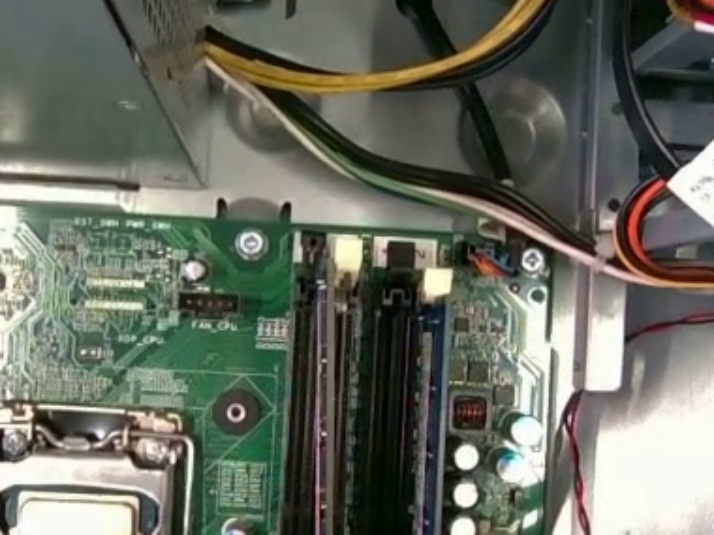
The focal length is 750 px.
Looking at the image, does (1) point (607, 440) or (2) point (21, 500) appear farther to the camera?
(1) point (607, 440)

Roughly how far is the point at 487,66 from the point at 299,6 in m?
0.071

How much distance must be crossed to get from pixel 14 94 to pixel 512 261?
123 mm

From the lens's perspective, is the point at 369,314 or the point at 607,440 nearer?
the point at 369,314

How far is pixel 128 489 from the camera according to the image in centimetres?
17.8

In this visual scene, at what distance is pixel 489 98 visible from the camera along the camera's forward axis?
212 mm

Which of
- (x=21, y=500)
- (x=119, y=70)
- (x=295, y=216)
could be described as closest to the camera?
(x=119, y=70)

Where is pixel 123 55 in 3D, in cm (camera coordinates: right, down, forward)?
(-3.2, -2.9, 10.0)

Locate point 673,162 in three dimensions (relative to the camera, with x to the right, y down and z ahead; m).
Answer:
(0.056, -0.019, 0.140)

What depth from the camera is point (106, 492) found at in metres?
0.177

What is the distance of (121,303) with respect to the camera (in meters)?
0.186

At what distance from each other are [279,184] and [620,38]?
92 mm

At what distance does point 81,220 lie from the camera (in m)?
0.187

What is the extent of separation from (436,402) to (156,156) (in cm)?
8.1

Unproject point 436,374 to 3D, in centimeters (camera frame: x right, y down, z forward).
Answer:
(1.7, 2.4, 16.4)

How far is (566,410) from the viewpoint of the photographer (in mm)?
205

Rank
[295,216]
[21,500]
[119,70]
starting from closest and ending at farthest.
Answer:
1. [119,70]
2. [21,500]
3. [295,216]

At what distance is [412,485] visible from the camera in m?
0.180

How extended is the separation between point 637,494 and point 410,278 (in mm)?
96

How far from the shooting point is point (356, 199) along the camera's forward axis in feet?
0.667

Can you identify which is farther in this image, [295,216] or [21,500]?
[295,216]

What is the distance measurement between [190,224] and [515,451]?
10.0 cm

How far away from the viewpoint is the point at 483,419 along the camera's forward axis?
186 millimetres
